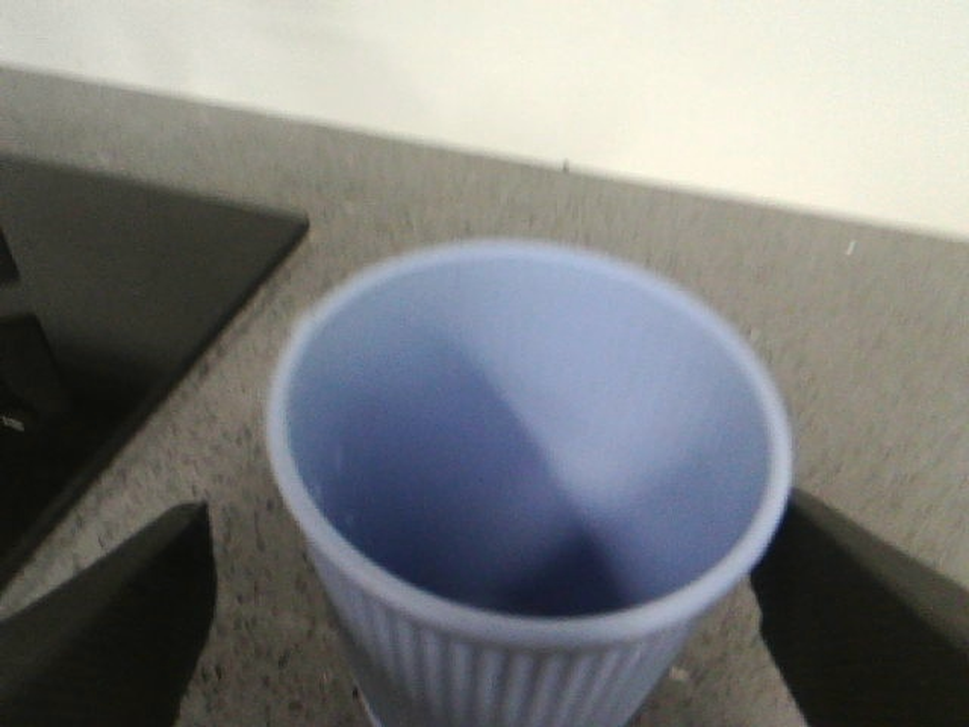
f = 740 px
Centering the tool tip on the pale blue ribbed cup calls for a sideways translation of 0.8 centimeters to the right.
Ignoring sideways offset, the pale blue ribbed cup is ahead of the fingertips along the tool axis by 3.2 centimeters.
